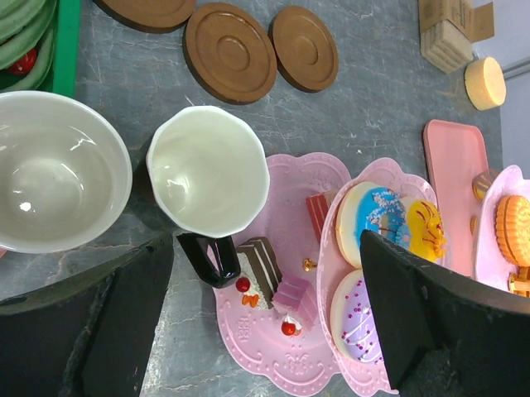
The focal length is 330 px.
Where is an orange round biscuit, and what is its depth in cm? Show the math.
Position in the image: (512, 219)
Endpoints: (512, 195), (512, 262)
Size in the image = 262 − 195 = 67 px
True size ≈ 4.4 cm
Distance from the camera = focal length × true size ÷ size in the image = 330 × 4.4 ÷ 67 = 21.7 cm
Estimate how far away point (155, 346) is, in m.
0.28
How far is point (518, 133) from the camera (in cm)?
76.5
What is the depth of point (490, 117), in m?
0.75
